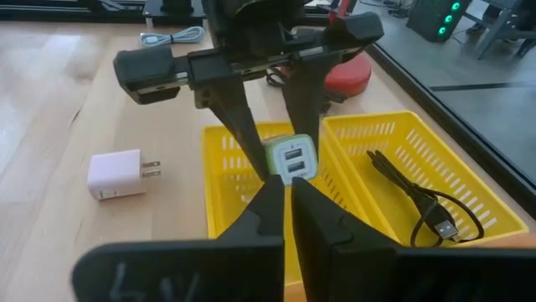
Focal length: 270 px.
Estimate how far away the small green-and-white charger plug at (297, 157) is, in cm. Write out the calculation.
Physical span ~ 3.5 cm
Edge pixels: (268, 163), (315, 154)
Span in pixels = sqrt((315 - 268)**2 + (163 - 154)**2) = 48 px
Distance from the camera = focal length * physical span / span in pixels = 270 * 3.5 / 48 = 19.7 cm
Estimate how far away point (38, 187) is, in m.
0.256
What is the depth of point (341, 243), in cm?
6.0
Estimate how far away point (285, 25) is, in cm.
18.6
